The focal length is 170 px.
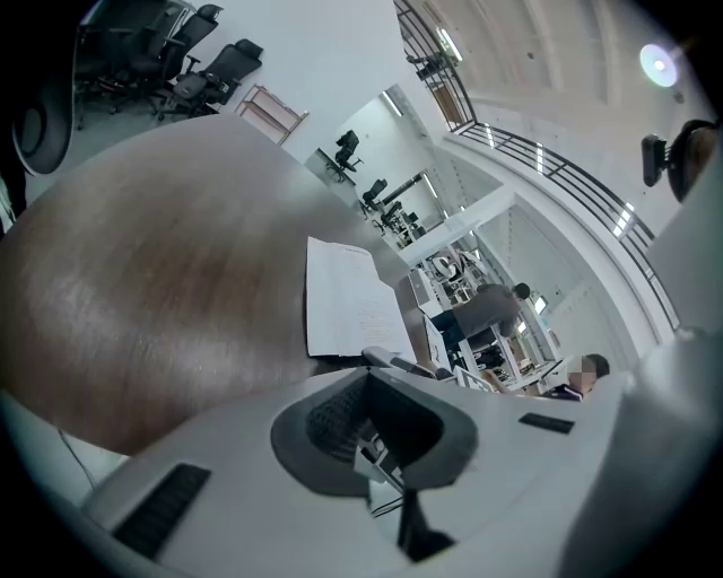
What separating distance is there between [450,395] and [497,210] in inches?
115.24

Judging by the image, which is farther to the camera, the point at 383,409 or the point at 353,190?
the point at 353,190

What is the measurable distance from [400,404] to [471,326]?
5.505ft

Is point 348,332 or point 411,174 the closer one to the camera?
point 348,332

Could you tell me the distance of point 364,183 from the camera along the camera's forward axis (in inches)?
179.65

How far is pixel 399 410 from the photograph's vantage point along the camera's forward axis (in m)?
0.07

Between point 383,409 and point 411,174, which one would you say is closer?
point 383,409

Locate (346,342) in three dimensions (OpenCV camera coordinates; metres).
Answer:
(-0.028, 0.090, 0.259)

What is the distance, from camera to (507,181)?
1822 millimetres

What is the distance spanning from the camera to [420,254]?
2411 mm

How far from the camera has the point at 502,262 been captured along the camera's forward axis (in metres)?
1.72

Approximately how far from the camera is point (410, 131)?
11.552ft

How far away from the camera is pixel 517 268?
3338mm

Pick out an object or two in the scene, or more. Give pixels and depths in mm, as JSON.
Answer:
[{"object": "book", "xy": [345, 299], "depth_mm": 307}]

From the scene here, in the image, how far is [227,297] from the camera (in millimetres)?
171

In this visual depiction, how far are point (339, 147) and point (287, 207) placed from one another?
15.329 feet

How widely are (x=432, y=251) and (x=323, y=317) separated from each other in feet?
8.03

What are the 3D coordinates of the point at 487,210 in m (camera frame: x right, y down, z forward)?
(1.725, -1.050, 1.968)
